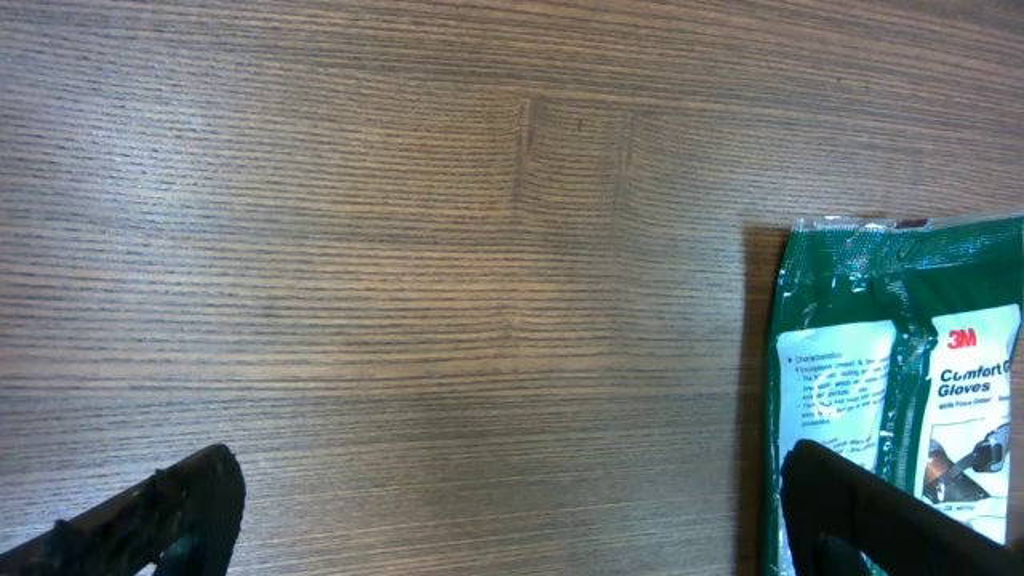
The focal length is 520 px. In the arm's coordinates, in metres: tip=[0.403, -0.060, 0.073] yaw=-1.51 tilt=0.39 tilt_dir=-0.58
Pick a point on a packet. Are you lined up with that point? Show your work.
Packet: pixel (898, 306)
Spot straight below the gripper: (451, 352)
Gap right in the picture ≈ 0.180 m
Gap up in the picture ≈ 0.011 m
Picture right, in the arm's axes = (cos(yaw), sin(yaw)) = (cos(-1.51), sin(-1.51)) = (0.061, -0.998)
Picture up, in the arm's axes = (-sin(yaw), cos(yaw)) = (0.998, 0.061)
Move = gap right × picture right + gap up × picture up = 0.180 × (0.061, -0.998) + 0.011 × (0.998, 0.061) = (0.022, -0.179) m
Goal = tip + move = (0.403, -0.060) + (0.022, -0.179) = (0.425, -0.239) m
Distance to move = √(0.022² + (-0.179)²) = 0.180 m
Lined up (within 0.02 m)? 0.180 ≥ 0.02, so no
